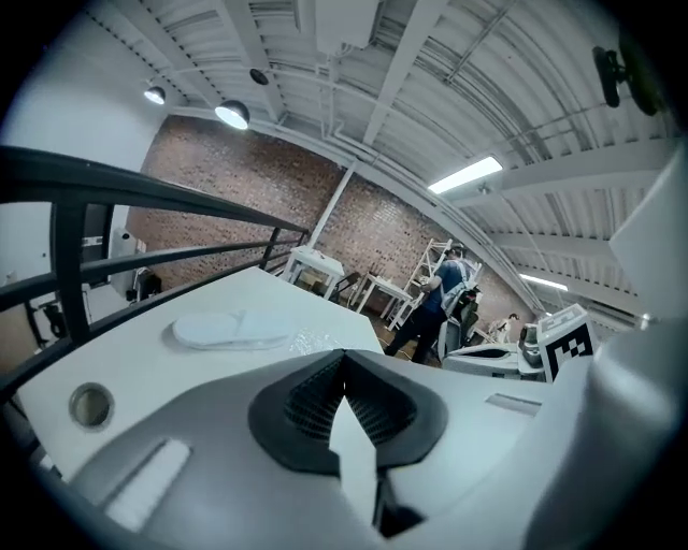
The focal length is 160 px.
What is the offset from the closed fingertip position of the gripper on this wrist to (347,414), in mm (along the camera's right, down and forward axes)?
(0, 217, 139)

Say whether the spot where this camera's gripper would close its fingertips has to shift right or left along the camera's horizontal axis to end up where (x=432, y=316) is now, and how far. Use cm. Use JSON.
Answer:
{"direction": "right", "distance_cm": 87.4}

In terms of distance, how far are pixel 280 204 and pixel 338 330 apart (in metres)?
2.890

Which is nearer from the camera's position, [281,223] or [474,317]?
[281,223]

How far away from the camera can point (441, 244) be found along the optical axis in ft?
9.077

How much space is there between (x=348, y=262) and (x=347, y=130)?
2427mm

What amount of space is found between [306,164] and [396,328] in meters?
3.510

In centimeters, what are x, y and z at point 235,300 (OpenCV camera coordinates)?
(-30.2, 8.2, 40.6)

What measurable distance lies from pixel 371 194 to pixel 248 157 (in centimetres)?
250.2

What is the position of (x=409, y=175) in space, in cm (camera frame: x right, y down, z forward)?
(105.6, -154.7, 230.2)

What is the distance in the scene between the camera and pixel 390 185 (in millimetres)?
2778

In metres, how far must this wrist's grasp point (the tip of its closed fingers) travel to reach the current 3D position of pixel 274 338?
0.312

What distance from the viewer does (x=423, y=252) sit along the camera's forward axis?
3.078m

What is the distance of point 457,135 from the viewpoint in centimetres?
139.6

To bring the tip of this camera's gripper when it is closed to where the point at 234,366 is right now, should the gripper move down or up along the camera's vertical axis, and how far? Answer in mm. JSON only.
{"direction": "down", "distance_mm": 113}

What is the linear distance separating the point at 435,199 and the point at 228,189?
3.887 m

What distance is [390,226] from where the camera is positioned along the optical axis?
116.25 inches

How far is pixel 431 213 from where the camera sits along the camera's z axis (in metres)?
2.915

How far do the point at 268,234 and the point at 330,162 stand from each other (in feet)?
5.830

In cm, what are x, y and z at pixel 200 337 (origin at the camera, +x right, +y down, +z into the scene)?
(-25.6, 12.0, 22.4)

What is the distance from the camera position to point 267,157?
8.386ft

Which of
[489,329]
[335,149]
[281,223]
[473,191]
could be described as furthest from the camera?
[489,329]

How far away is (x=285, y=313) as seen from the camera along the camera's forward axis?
1.578 feet

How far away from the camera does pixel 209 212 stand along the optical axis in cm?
47.5

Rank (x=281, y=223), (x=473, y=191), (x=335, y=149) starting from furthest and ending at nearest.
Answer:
(x=335, y=149), (x=473, y=191), (x=281, y=223)

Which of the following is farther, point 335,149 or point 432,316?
point 335,149

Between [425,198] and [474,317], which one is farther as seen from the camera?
[425,198]
